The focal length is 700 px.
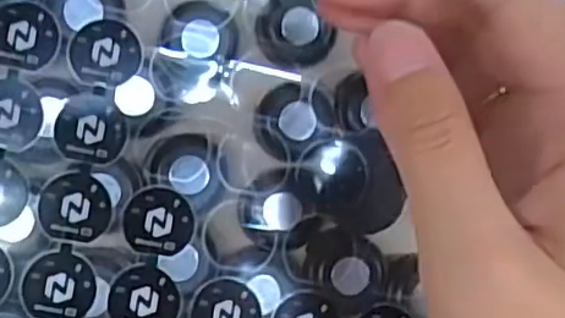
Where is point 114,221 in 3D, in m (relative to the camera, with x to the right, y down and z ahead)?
(-0.059, 0.022, 0.239)

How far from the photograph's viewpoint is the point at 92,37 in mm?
238

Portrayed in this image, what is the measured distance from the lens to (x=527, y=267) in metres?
0.154

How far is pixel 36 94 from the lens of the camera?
0.234 metres

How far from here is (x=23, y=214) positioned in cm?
23.3

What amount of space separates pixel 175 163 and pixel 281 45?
5.8 cm

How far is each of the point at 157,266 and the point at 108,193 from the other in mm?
30

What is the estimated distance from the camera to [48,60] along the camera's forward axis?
0.235 meters

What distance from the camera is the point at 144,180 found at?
0.242m

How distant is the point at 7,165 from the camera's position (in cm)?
23.2

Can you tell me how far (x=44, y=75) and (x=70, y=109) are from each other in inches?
0.58

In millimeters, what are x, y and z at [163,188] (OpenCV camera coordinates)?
(-42, 10, 243)

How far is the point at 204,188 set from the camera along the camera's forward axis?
9.68 inches

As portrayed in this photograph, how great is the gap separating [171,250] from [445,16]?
121 millimetres

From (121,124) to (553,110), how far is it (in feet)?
0.458

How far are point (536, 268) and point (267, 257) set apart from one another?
113 millimetres

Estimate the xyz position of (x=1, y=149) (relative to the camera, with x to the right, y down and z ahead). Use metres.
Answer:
(-0.096, -0.003, 0.231)

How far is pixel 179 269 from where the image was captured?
0.244m
